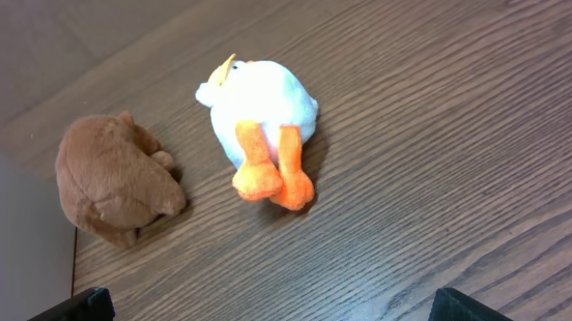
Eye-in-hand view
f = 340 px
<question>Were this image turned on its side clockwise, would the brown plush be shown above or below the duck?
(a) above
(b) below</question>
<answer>(a)</answer>
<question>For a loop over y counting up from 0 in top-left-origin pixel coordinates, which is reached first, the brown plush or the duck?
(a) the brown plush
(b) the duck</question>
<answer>(b)</answer>
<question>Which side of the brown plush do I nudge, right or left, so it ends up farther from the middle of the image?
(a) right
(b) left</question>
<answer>(a)</answer>
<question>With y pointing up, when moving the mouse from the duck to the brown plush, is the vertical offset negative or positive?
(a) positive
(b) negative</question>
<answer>(b)</answer>
